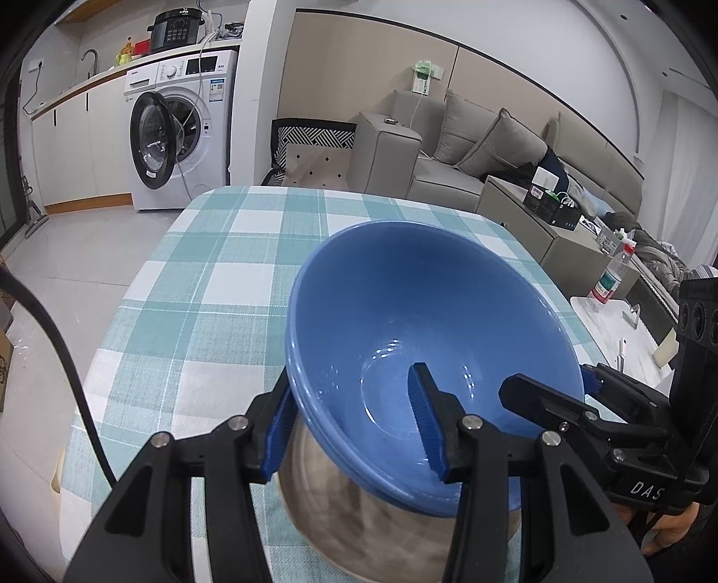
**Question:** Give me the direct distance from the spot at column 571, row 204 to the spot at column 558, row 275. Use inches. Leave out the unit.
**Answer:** 9.3

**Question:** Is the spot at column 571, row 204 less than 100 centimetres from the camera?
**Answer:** Yes

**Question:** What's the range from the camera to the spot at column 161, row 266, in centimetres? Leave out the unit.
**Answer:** 28.9

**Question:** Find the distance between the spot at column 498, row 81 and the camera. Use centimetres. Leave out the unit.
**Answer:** 126.9

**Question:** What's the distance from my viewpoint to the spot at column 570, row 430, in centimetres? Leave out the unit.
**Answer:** 8.5

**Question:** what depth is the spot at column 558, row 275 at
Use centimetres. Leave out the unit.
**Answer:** 65.7

